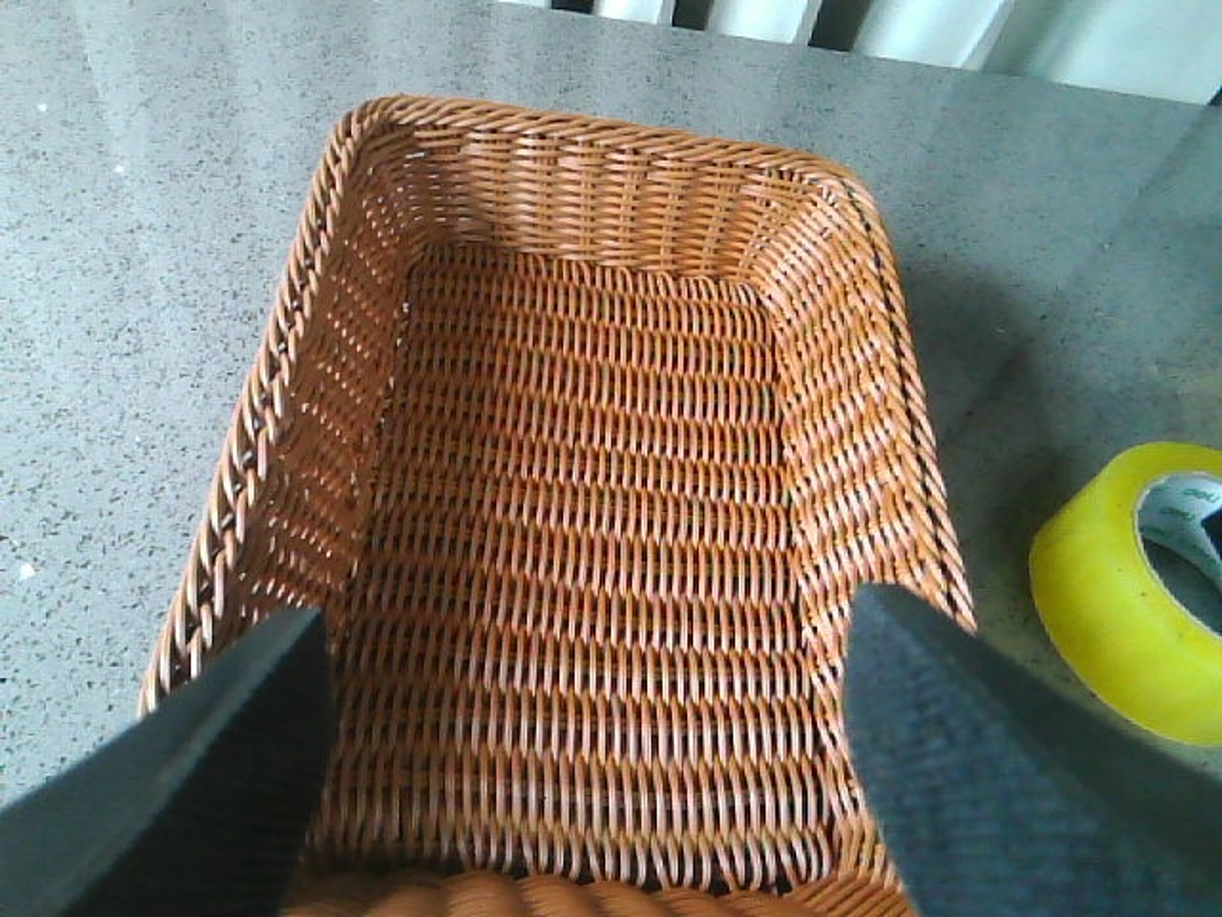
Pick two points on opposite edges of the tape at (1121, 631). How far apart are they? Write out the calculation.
Physical size: about 10.4 cm
Edges: (1125, 451), (1125, 715)
Size in the image = 715 - 451 = 264 px
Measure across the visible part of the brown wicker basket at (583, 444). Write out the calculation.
Physical size: about 24.3 cm
Edges: (216, 480), (967, 597)
Size in the image = sqrt((967 - 216)^2 + (597 - 480)^2) = 760 px
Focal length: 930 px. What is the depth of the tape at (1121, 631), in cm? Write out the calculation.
Distance from the camera = focal length * physical size / size in the image = 930 * 10.4 / 264 = 36.6 cm
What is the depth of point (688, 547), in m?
0.368
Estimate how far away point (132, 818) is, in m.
0.069
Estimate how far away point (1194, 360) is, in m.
0.505
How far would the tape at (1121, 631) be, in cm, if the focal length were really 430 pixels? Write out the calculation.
Distance from the camera = focal length * physical size / size in the image = 430 * 10.4 / 264 = 16.9 cm
